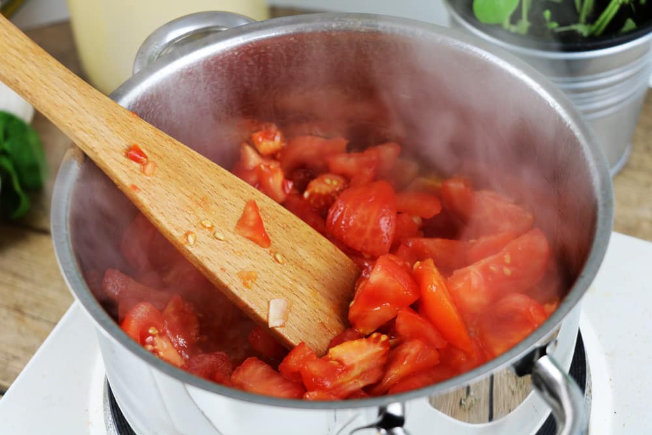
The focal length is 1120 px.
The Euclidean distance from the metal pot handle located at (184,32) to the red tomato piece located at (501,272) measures 15.8 cm.
